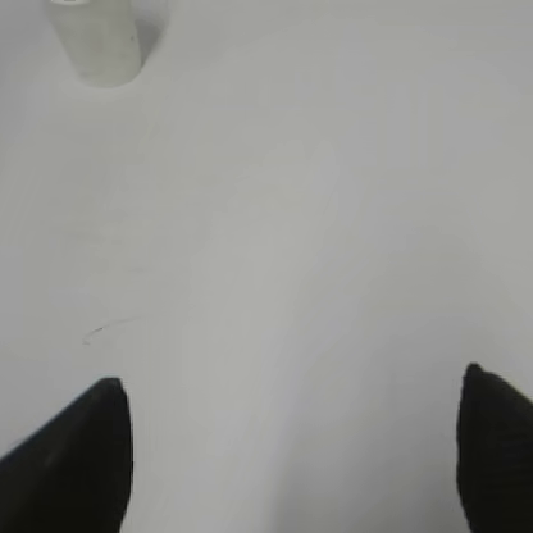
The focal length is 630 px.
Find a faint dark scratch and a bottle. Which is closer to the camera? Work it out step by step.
Faint dark scratch: pixel (122, 320), depth ≈ 38.2 cm
Bottle: pixel (96, 31), depth ≈ 45.9 cm
Compare the depths: 38.2 < 45.9
Closer to the camera: faint dark scratch
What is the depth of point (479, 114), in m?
0.47
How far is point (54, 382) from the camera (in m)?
0.36
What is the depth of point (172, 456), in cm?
33.4
